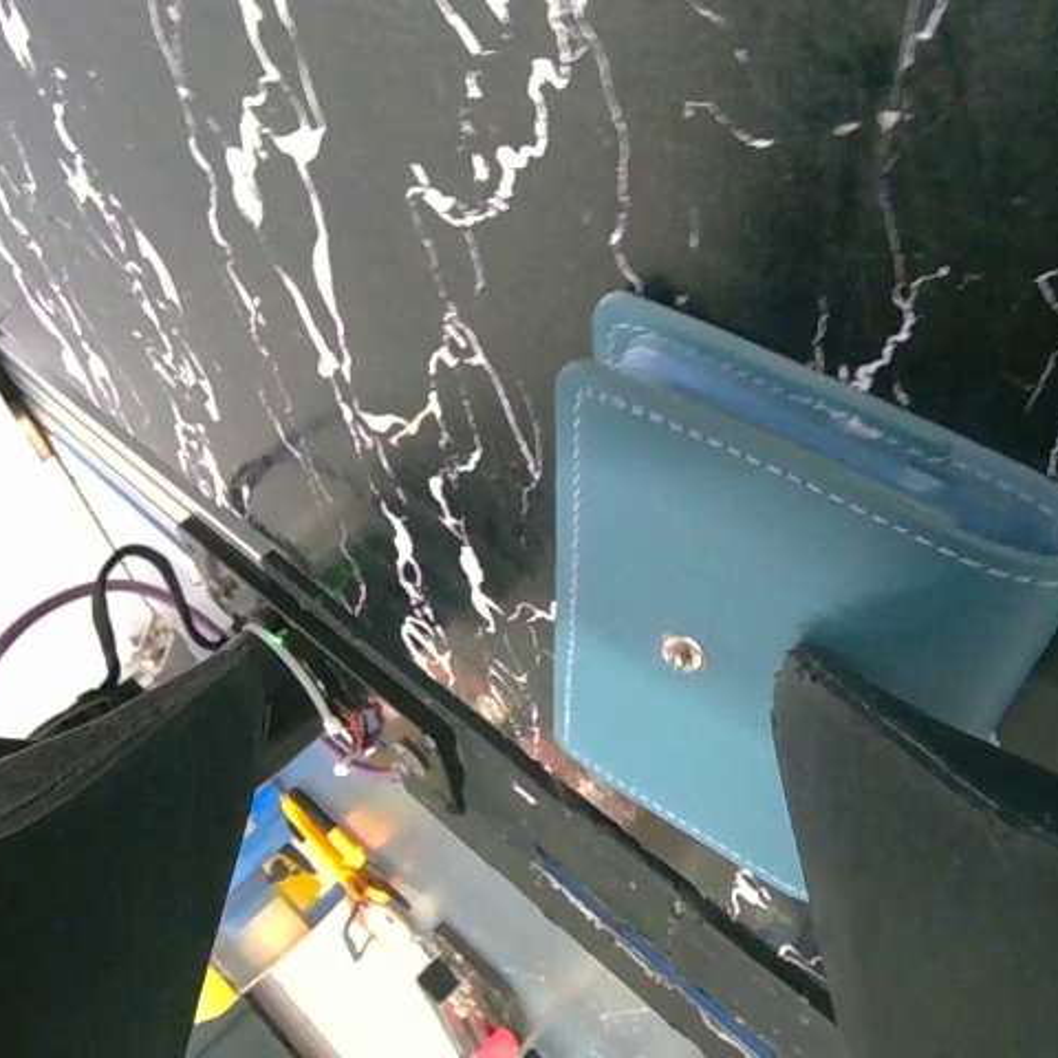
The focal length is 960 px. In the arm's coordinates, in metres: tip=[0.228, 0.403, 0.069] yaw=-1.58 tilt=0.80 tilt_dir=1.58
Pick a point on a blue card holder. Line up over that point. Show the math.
Blue card holder: at (783, 516)
Spot straight below the gripper: (631, 565)
Offset right in the image ~ 0.021 m
Offset up in the image ~ 0.027 m
Image right, in the arm's axes = (cos(yaw), sin(yaw)) = (cos(-1.58), sin(-1.58)) = (-0.009, -1.000)
Image up, in the arm's axes = (-sin(yaw), cos(yaw)) = (1.000, -0.009)
Move = offset right * image right + offset up * image up = 0.021 * (-0.009, -1.000) + 0.027 * (1.000, -0.009) = (0.027, -0.021) m
Goal = tip + move = (0.228, 0.403) + (0.027, -0.021) = (0.255, 0.382) m
Distance to move = sqrt(0.027**2 + (-0.021)**2) = 0.034 m
Lined up before moving (within 0.02 m)? 0.034 >= 0.02, so no
